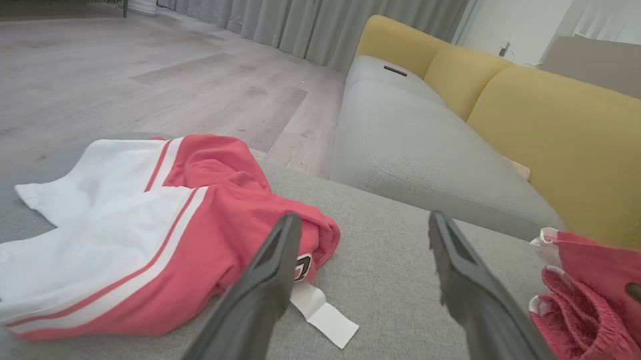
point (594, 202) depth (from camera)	28.0 inches
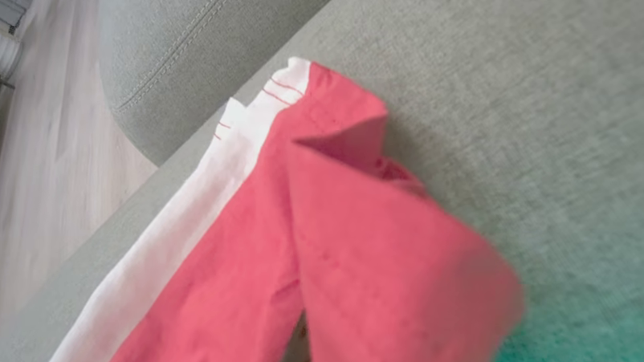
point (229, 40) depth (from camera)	14.0 inches
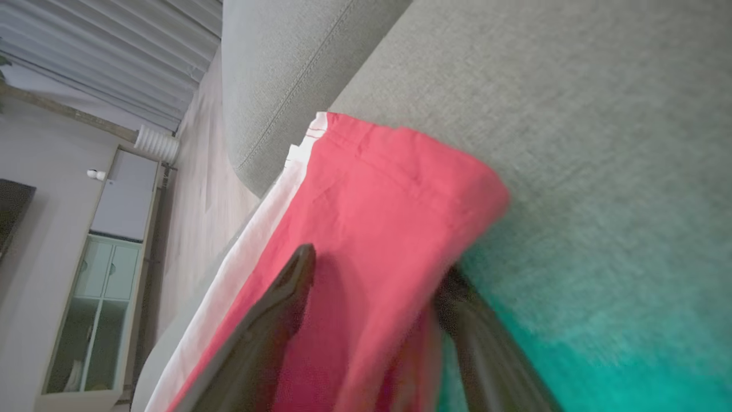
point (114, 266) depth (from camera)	71.6 inches
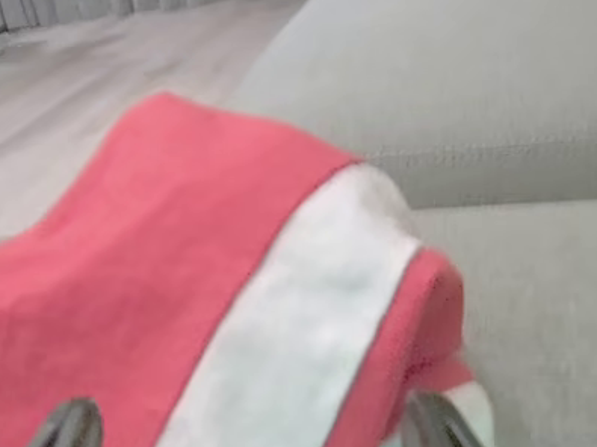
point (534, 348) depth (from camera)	9.7 inches
